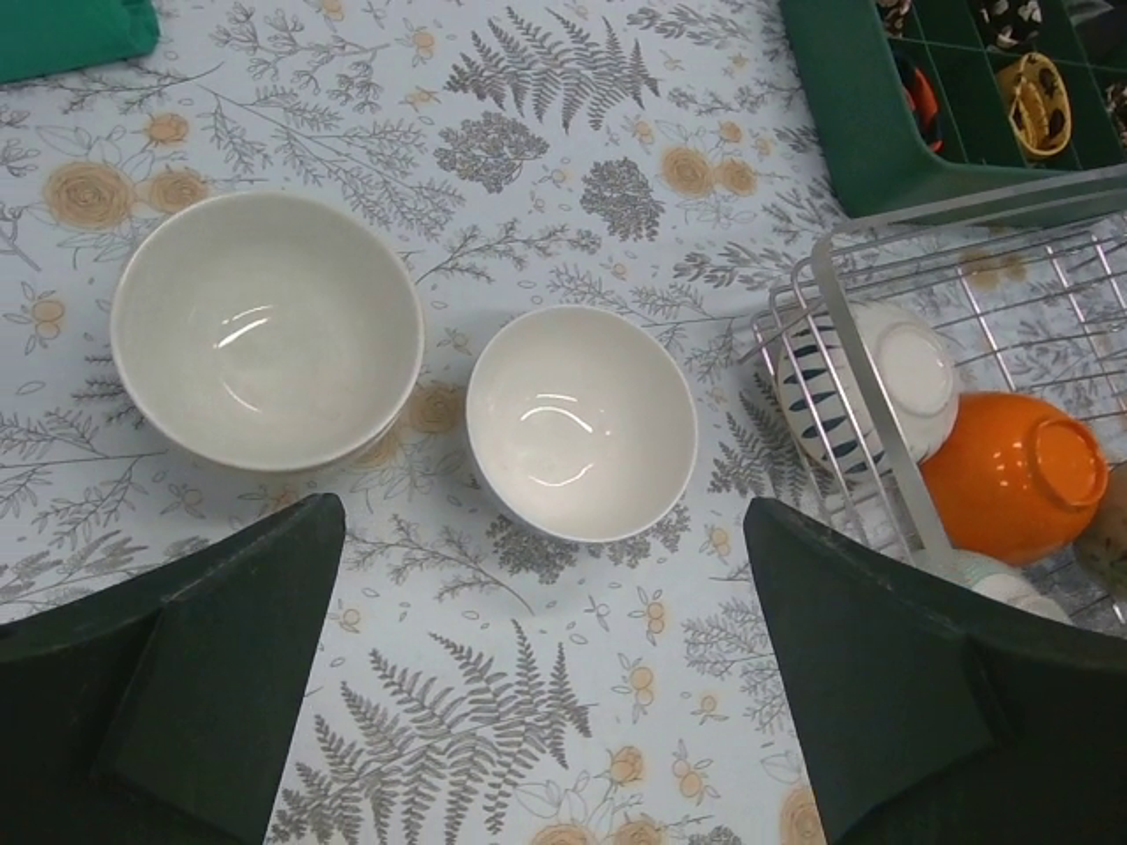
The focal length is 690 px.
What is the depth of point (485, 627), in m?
0.351
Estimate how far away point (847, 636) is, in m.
0.100
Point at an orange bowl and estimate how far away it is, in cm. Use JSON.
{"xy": [1015, 479], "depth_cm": 39.6}
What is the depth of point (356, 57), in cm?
41.6
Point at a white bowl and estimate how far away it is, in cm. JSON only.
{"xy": [268, 317], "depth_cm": 30.9}
